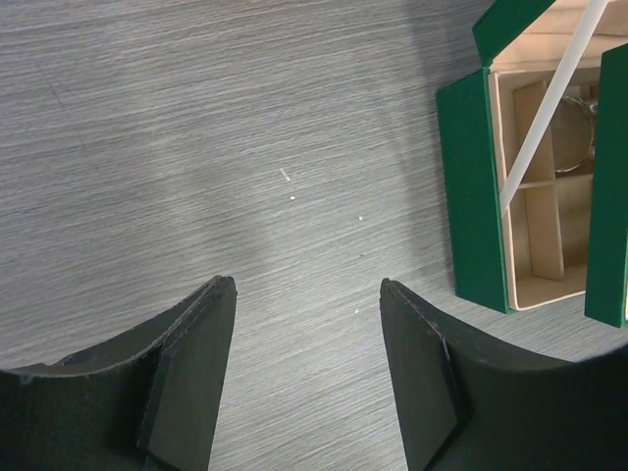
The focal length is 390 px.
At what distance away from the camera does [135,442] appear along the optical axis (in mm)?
68

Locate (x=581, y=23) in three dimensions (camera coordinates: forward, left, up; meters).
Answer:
(0.189, -0.132, 0.106)

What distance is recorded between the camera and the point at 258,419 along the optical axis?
290mm

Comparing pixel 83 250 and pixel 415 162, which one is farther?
pixel 415 162

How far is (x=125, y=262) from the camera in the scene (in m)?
0.258

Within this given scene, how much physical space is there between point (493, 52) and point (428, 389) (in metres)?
0.234

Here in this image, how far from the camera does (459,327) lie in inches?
3.67

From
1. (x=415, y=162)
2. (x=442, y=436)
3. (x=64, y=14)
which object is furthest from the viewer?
(x=415, y=162)

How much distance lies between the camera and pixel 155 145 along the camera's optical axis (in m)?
0.257

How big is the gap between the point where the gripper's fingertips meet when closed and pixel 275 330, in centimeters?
15.0

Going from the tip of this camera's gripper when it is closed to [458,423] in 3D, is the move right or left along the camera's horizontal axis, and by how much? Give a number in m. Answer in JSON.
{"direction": "right", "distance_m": 0.030}

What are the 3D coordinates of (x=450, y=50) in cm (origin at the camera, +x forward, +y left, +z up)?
(30.8, -11.0, 15.1)

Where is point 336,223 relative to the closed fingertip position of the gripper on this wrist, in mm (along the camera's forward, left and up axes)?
(145, -19, 29)

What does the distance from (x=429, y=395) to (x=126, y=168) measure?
23.9 cm

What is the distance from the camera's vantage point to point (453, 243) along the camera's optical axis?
1.044ft

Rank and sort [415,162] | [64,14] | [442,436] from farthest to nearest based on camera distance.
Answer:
[415,162], [64,14], [442,436]

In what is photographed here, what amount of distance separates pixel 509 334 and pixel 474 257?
101 mm

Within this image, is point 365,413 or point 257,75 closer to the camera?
point 257,75

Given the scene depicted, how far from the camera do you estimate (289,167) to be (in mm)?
282

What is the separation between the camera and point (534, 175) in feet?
1.026

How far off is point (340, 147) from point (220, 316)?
196 mm

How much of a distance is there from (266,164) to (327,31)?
108 millimetres

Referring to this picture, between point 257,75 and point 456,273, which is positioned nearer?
point 257,75

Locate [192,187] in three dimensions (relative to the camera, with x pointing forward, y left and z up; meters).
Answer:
(0.266, 0.084, 0.034)

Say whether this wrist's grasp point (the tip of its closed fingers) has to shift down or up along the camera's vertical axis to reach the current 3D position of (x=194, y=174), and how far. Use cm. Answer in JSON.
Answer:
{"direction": "up", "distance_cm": 6.2}

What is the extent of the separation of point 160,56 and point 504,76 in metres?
0.231

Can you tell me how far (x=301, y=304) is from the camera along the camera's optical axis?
0.292 m
